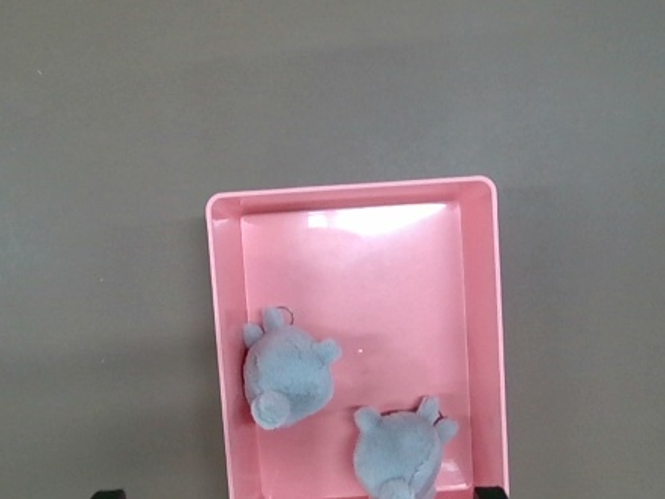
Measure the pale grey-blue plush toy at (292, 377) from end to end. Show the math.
Actual size: about 9.0 cm
Edge pixels: (292, 325), (292, 424)
Size in pixels = 424 - 325 = 99 px
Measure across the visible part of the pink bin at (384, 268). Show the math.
Actual size: about 24.5 cm
Edge pixels: (220, 379), (502, 361)
Size in pixels = sqrt((502 - 220)^2 + (379 - 361)^2) = 283 px
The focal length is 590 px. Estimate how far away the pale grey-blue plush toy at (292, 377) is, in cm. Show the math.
Distance = focal length * actual size / size in pixels = 590 * 9.0 / 99 = 53.6 cm
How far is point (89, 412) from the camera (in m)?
0.60
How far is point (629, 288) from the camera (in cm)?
58.5
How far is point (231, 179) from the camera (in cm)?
58.2
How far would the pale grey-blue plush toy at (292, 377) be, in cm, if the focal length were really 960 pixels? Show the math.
Distance = focal length * actual size / size in pixels = 960 * 9.0 / 99 = 87.3 cm
